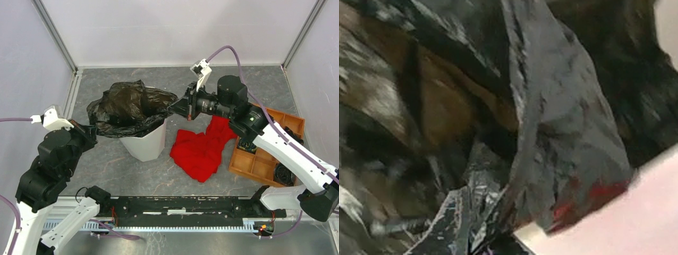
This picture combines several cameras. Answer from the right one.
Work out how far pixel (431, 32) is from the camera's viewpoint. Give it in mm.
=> 286
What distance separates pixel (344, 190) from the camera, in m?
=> 0.265
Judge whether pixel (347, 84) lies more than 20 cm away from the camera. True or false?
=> True
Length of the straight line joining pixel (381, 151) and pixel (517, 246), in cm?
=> 18.6
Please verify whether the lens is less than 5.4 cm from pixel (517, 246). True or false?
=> False
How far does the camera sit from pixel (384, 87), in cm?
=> 28.4
